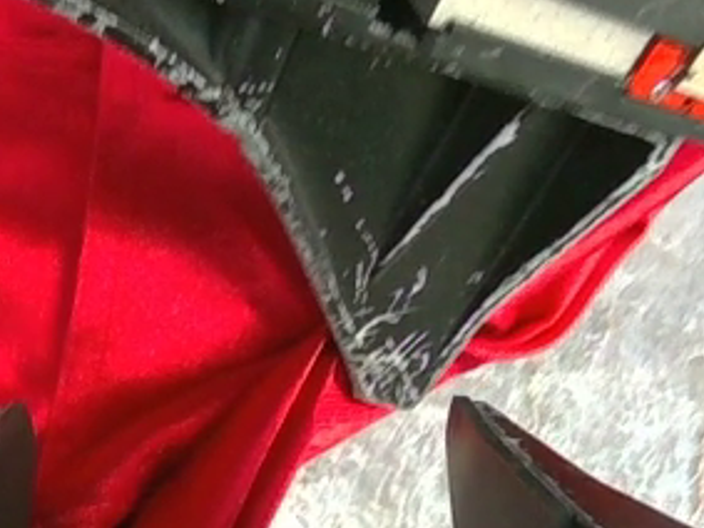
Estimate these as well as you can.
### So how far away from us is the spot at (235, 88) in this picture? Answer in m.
Its depth is about 0.132 m.

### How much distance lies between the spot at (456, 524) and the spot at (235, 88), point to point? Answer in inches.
Straight line: 2.8 in.

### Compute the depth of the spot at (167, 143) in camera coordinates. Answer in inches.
Approximately 7.7 in.

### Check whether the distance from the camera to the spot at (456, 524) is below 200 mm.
Yes.

